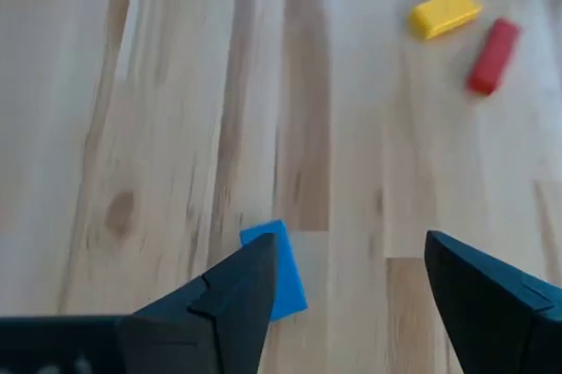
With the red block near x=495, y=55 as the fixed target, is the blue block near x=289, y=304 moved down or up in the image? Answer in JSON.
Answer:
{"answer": "up"}
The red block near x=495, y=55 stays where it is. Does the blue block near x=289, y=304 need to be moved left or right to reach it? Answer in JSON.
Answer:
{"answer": "right"}
